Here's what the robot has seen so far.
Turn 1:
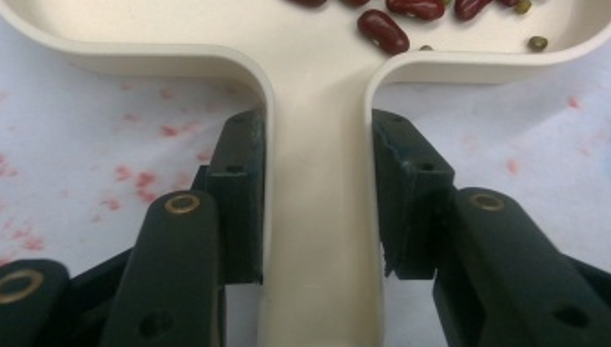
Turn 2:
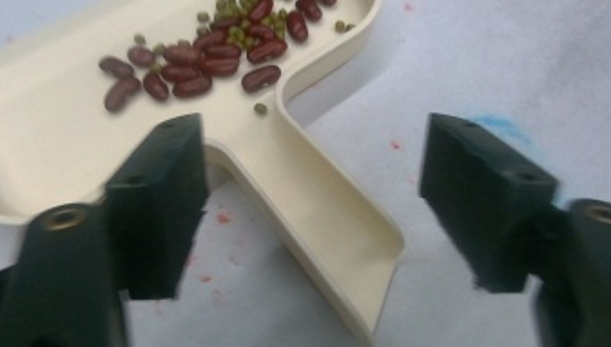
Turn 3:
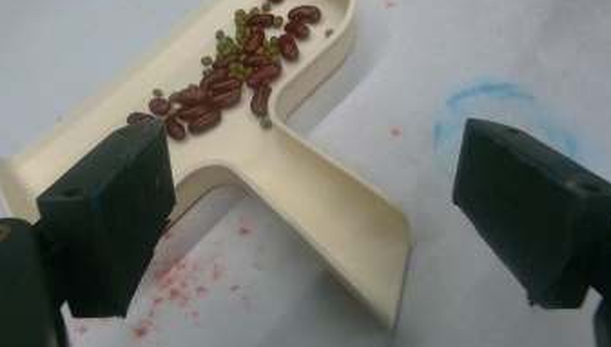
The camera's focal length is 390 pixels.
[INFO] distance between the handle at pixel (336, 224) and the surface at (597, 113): 9.8 cm
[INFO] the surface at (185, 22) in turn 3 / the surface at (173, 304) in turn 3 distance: 15.1 cm
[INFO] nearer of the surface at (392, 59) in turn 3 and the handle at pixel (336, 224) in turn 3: The handle at pixel (336, 224) in turn 3
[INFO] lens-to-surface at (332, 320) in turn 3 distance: 12.6 cm
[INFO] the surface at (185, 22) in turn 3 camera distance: 21.5 cm
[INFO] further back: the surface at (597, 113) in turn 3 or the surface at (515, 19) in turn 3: The surface at (515, 19) in turn 3
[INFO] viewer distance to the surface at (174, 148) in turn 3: 17.6 cm
